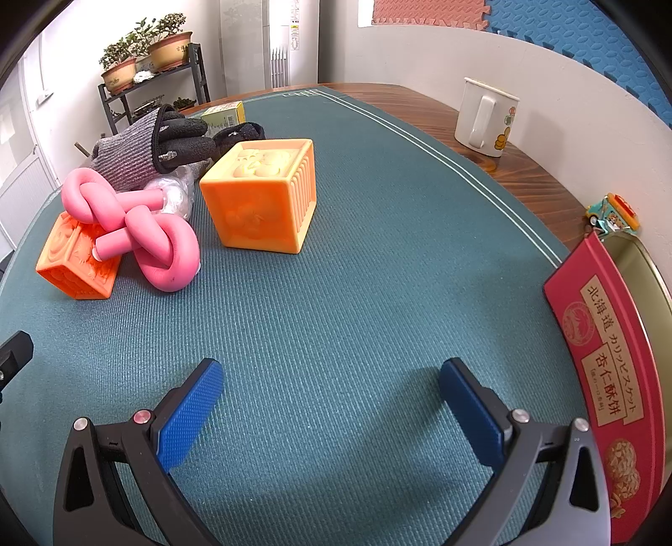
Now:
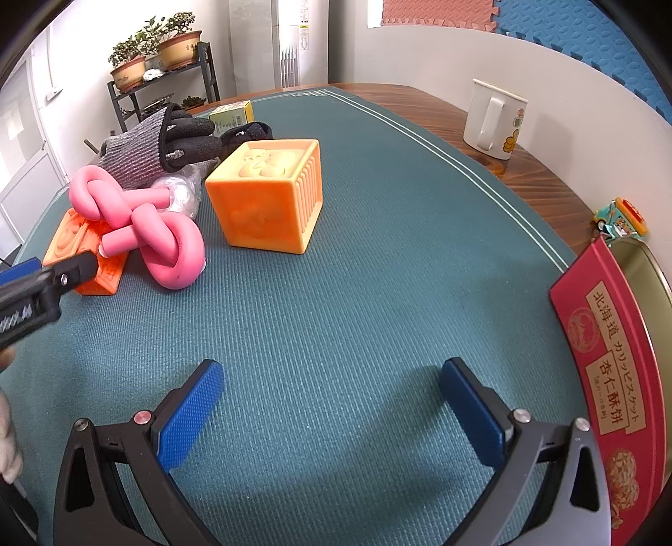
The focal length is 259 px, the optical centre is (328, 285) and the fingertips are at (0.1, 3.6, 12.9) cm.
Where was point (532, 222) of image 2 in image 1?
[525, 219]
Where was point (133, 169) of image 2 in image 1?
[126, 171]
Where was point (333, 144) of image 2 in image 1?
[326, 144]
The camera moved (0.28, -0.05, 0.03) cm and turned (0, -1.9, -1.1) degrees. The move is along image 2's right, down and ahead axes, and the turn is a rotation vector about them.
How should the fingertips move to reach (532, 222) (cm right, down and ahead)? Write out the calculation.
Same point in image 1: (525, 219)
Lens distortion: too large to triangulate
Estimated depth ≈ 16.3 cm
Right of the camera ≈ 17.3 cm
Down from the camera ≈ -5.3 cm
From the fingertips = (right, down, depth) - fingertips = (17.3, -5.3, 16.3) - (0.1, 3.6, 12.9) = (17.2, -8.9, 3.4) cm
Would the fingertips close on that exact spot? no
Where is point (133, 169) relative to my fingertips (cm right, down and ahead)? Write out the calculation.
Same point in image 1: (126, 171)
Lens distortion: too large to triangulate
Estimated depth ≈ 13.7 cm
Right of the camera ≈ -14.5 cm
Down from the camera ≈ -8.6 cm
From the fingertips = (right, down, depth) - fingertips = (-14.5, -8.6, 13.7) - (0.1, 3.6, 12.9) = (-14.6, -12.2, 0.8) cm
Would the fingertips close on that exact spot? no
